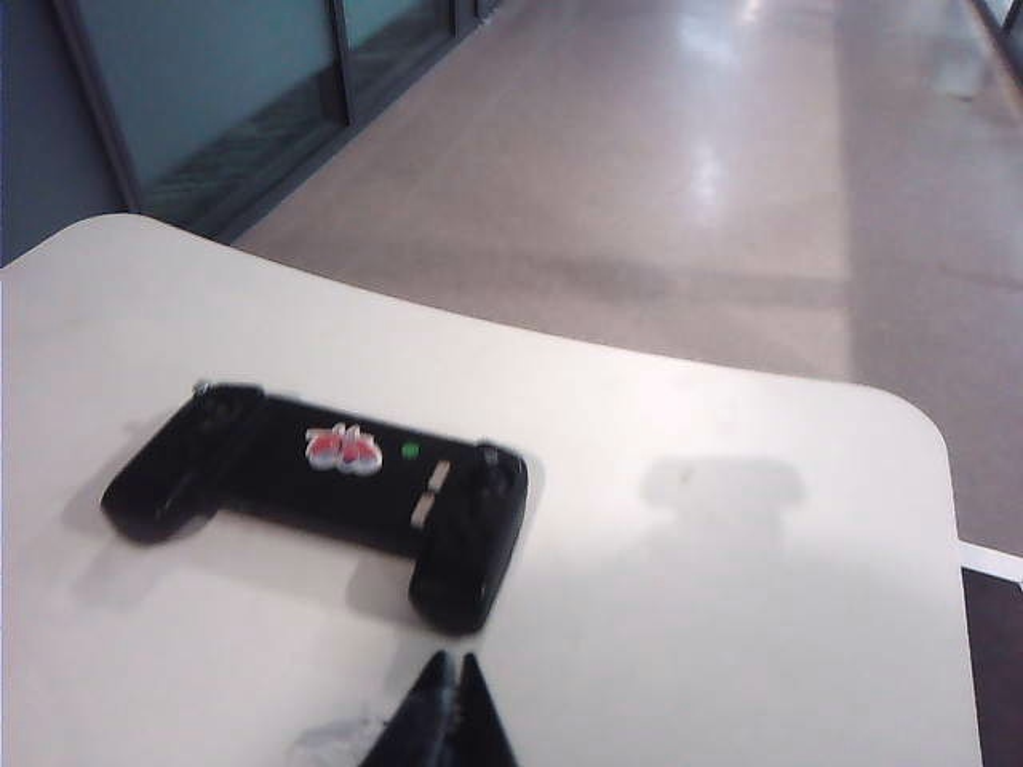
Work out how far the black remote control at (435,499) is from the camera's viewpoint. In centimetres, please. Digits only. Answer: 39.3
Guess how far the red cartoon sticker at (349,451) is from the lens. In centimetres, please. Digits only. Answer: 42.8
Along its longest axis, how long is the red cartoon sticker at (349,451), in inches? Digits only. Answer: 1.7
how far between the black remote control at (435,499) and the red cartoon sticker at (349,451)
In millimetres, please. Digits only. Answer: 69
